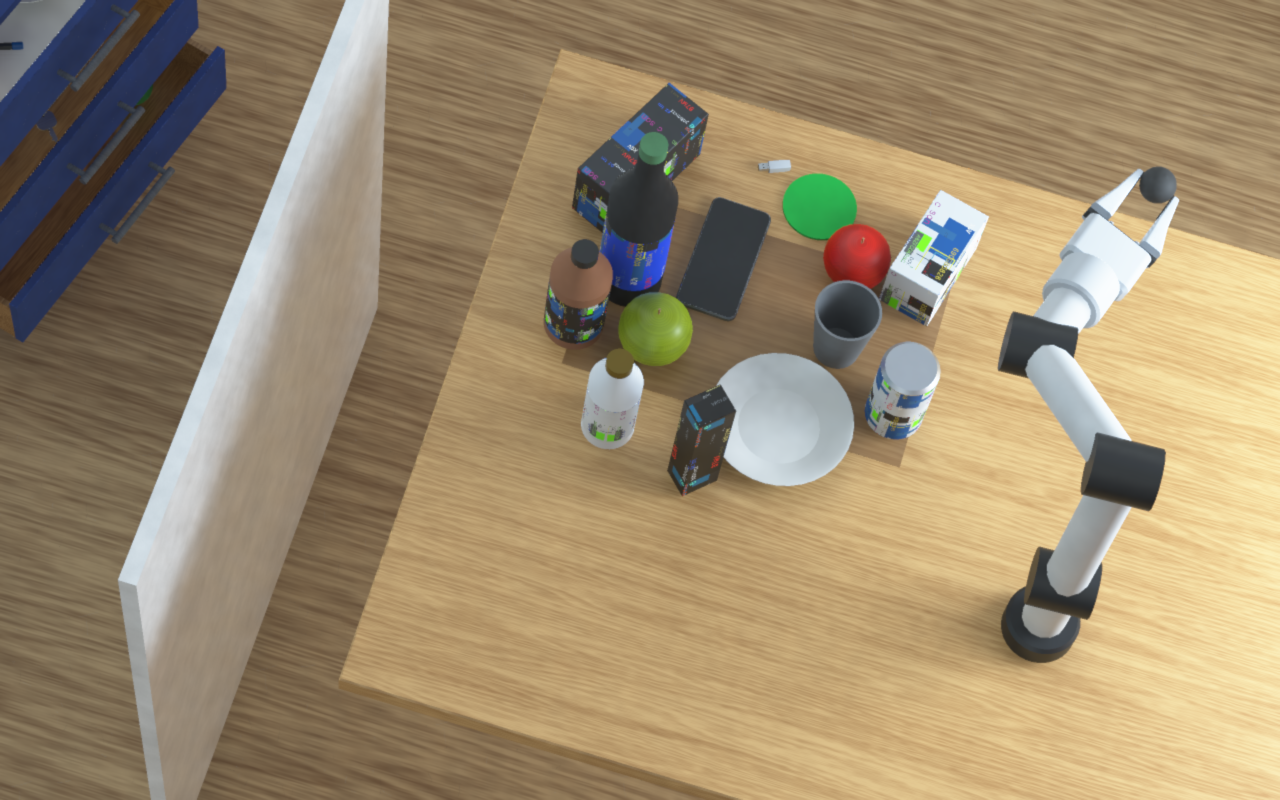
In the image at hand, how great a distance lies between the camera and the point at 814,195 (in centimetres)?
364.0

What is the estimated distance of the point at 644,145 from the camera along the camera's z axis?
130.05 inches

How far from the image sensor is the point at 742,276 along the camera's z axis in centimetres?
358.0

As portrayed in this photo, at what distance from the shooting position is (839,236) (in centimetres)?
355.2

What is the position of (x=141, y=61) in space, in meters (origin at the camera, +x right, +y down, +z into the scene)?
(-0.669, -0.454, 4.192)

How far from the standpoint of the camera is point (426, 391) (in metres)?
4.398

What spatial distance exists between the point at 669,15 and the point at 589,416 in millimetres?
1413

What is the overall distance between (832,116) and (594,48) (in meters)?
0.370

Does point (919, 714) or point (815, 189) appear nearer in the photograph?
point (919, 714)

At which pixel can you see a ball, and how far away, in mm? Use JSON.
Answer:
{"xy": [1158, 185], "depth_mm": 3330}

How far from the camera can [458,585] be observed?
3.391 meters

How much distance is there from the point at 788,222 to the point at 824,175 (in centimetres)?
7.7

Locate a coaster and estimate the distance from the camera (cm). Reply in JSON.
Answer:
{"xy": [818, 206], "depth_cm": 363.4}

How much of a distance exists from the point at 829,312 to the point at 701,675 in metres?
0.453

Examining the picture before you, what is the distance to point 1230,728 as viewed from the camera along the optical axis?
3402mm

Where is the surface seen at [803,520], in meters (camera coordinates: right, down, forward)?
(0.181, 0.134, 3.463)

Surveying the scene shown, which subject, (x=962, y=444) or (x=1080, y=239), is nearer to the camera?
(x=1080, y=239)

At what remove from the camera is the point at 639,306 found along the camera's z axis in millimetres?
3479
